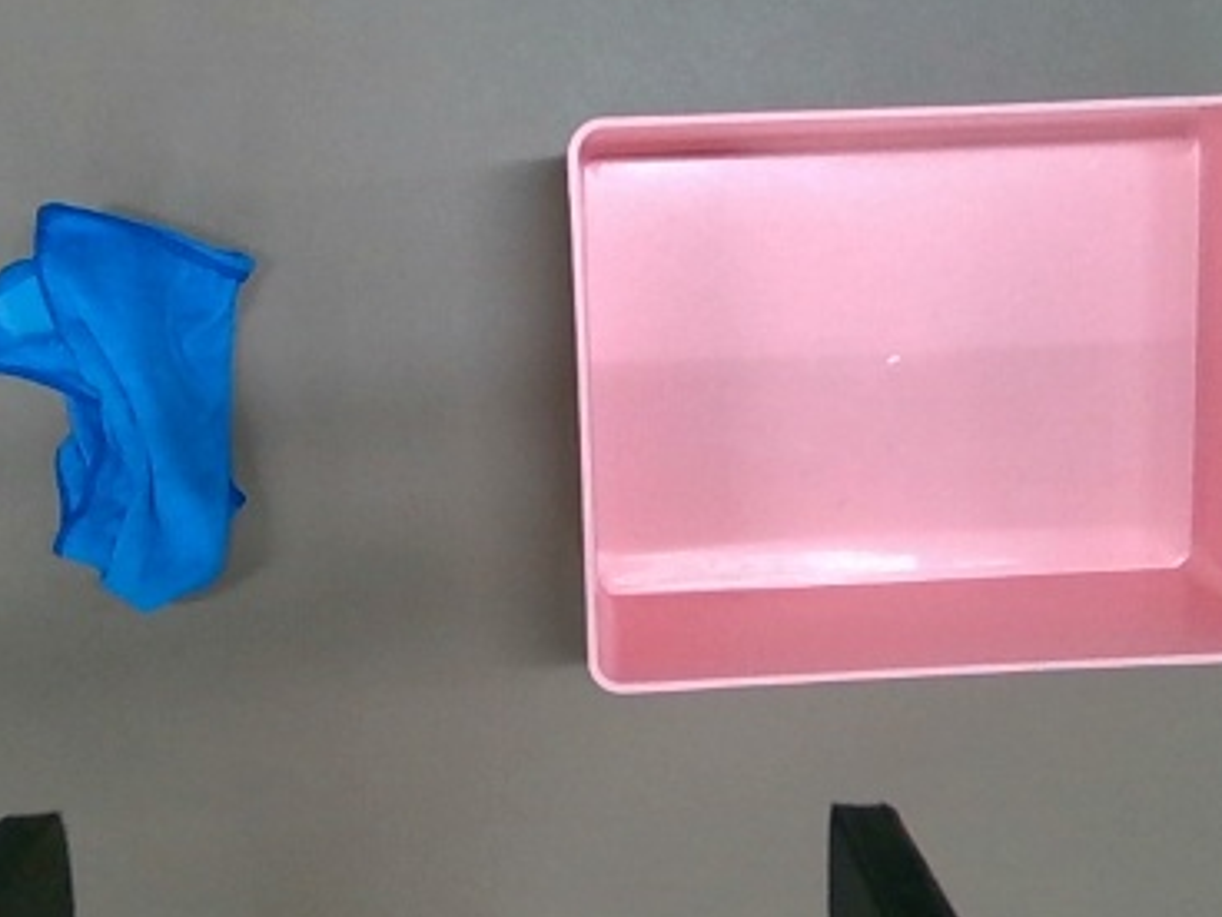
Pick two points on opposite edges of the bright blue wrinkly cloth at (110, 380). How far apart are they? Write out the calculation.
Physical size ~ 17.2 cm
Opposite edges: (104, 581), (115, 216)
Size in the image = sqrt((115 - 104)**2 + (581 - 216)**2) = 365 px
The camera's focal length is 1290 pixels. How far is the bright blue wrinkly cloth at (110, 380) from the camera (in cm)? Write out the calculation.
Depth = focal length * physical size / size in the image = 1290 * 17.2 / 365 = 60.8 cm
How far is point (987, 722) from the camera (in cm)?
64.9
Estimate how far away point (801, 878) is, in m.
0.66
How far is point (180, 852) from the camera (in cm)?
65.6
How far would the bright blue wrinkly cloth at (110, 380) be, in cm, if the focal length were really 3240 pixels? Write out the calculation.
Depth = focal length * physical size / size in the image = 3240 * 17.2 / 365 = 152.7 cm
